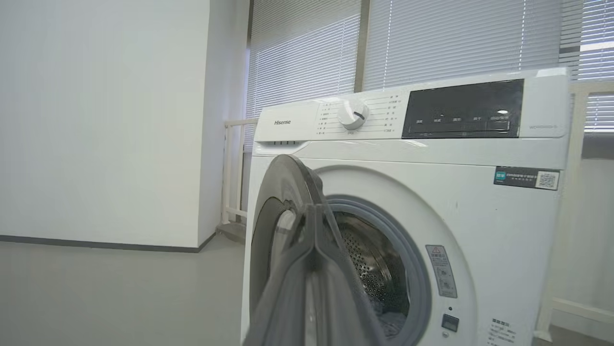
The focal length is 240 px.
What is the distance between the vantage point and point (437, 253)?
1.092 ft

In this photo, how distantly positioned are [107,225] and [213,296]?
0.92 m

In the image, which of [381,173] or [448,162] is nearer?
[448,162]

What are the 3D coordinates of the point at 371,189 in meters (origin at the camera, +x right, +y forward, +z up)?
(0.108, 0.394, -0.029)

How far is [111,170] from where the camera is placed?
1.41 meters

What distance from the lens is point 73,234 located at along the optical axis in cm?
135.3

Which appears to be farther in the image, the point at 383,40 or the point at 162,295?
the point at 383,40

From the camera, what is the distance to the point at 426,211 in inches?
13.42

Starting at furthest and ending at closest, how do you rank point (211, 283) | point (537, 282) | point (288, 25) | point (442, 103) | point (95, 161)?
point (288, 25), point (95, 161), point (211, 283), point (442, 103), point (537, 282)

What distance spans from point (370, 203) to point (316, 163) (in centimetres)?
12.7

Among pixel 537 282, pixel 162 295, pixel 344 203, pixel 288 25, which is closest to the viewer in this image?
pixel 537 282

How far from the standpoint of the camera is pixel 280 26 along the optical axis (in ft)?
5.94

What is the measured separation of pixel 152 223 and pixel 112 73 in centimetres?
98.0

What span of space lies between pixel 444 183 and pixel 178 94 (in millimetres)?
1587

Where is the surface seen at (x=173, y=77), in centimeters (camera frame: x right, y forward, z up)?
(-83.8, 144.5, 59.1)

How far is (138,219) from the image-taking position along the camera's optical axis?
5.023ft

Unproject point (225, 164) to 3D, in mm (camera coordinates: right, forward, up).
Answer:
(-631, 1815, 61)

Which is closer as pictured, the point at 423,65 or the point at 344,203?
the point at 344,203

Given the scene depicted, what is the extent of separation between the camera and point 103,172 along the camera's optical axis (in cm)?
140.1

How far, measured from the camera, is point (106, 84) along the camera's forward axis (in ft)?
4.52

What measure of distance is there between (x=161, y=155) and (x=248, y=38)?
1.22 metres

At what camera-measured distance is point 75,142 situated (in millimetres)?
1351

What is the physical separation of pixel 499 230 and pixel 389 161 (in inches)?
6.45
